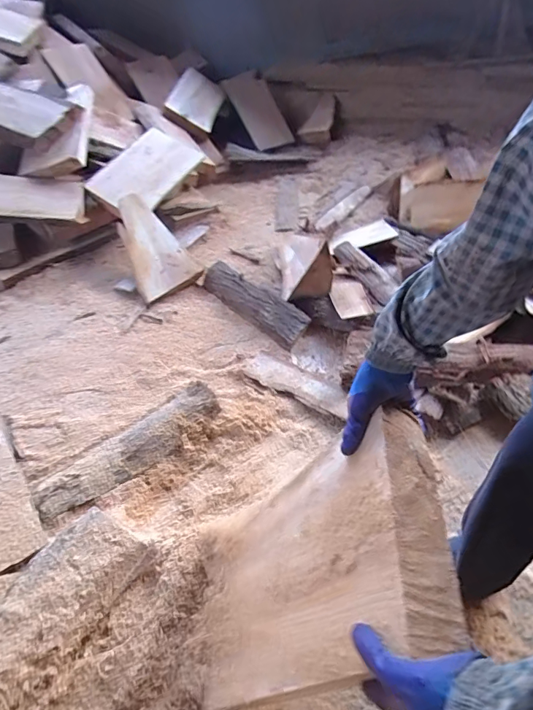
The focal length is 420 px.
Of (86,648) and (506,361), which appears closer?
(86,648)

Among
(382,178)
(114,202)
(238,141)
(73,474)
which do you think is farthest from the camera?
(238,141)

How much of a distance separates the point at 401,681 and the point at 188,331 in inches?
49.15

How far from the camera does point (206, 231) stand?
195.1 cm

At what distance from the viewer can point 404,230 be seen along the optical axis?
171.4 centimetres

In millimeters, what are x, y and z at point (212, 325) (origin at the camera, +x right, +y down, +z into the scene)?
(-196, -95, 1497)

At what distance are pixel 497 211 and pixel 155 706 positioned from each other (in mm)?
901

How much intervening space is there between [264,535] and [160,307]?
3.492 feet

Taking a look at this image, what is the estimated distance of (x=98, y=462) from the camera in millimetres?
1050

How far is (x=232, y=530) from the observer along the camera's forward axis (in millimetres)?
806

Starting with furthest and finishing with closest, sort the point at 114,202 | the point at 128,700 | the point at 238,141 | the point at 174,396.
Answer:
the point at 238,141 → the point at 114,202 → the point at 174,396 → the point at 128,700

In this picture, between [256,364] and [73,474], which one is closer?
[73,474]

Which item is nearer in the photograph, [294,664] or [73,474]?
[294,664]

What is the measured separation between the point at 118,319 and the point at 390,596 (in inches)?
53.87

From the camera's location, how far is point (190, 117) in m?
2.508

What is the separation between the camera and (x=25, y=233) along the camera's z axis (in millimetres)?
1765

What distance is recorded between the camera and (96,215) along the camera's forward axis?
6.047ft

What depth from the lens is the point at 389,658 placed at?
0.356 m

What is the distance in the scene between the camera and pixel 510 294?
0.436m

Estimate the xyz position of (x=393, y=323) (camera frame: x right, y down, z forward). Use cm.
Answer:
(15.0, -3.4, 50.0)

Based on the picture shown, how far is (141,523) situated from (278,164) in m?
2.085

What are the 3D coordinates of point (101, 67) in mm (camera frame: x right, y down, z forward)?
(-853, -1459, 2271)

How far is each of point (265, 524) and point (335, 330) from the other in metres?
0.803
